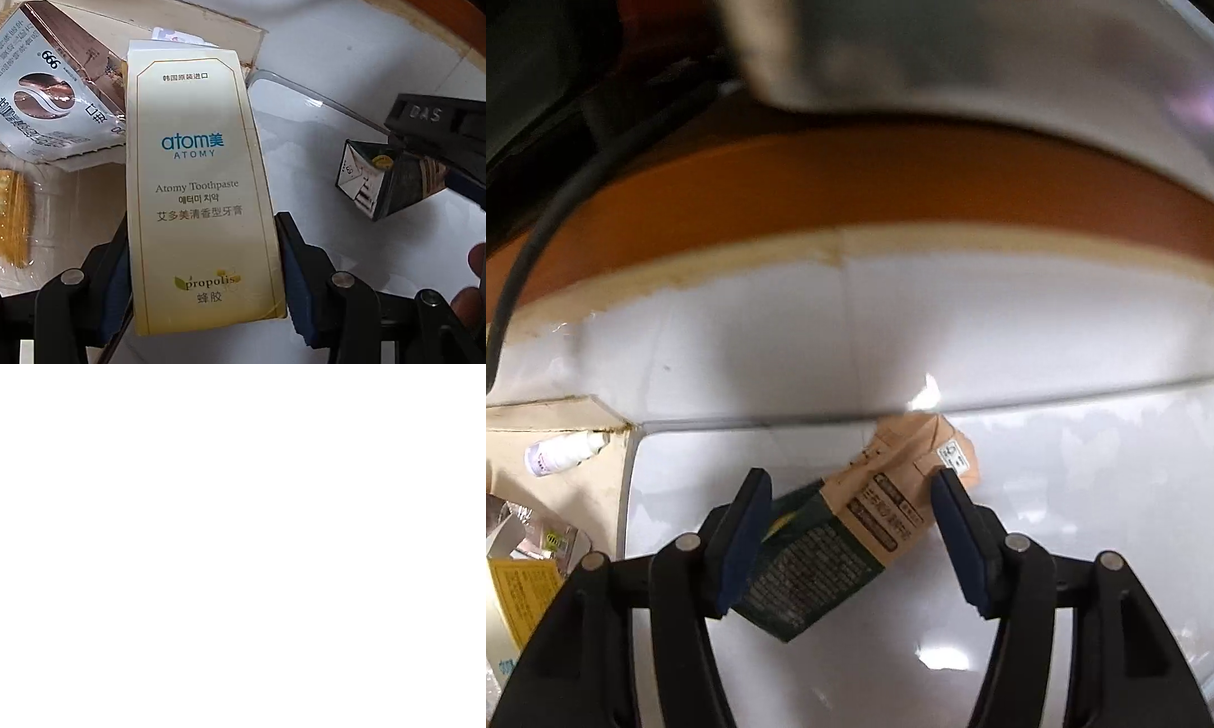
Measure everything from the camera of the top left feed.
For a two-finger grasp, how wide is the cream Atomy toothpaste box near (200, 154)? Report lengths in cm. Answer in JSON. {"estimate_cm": 5.0}
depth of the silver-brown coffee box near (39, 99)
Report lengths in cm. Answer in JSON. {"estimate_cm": 19.3}
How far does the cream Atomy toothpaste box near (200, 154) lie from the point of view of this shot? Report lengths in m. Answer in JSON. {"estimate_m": 0.111}
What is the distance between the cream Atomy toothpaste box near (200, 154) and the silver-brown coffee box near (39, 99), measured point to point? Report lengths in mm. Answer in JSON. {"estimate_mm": 144}
